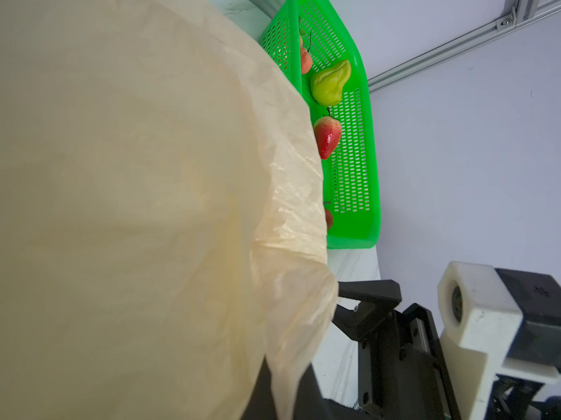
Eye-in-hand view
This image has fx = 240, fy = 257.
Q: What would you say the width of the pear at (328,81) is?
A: roughly 3.0 inches
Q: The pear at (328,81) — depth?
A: roughly 18.2 inches
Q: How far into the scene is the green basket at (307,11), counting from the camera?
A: roughly 15.0 inches
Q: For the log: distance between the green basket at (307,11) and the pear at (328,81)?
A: roughly 4.5 inches
